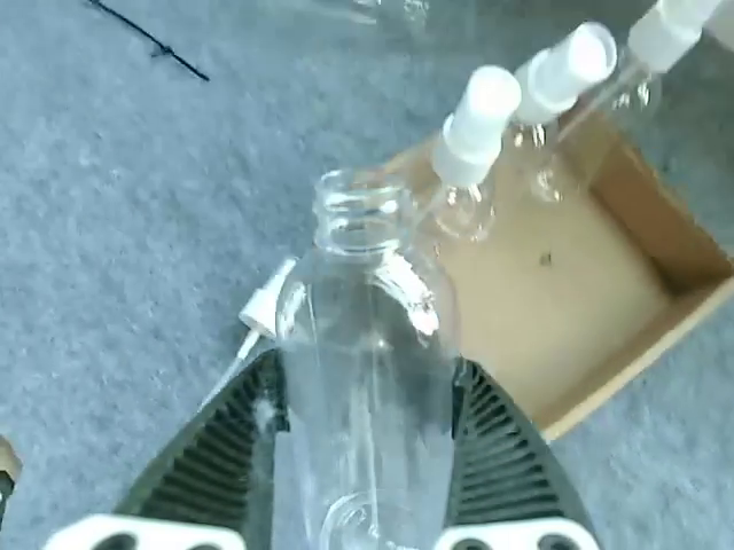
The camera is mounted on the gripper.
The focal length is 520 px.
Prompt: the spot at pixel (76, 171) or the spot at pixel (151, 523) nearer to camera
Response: The spot at pixel (151, 523)

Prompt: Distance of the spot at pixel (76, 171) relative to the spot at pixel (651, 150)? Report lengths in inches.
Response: 14 inches

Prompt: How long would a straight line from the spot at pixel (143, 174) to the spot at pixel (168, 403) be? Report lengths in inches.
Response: 5 inches

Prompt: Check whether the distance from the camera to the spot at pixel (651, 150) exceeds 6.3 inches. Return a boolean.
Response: True

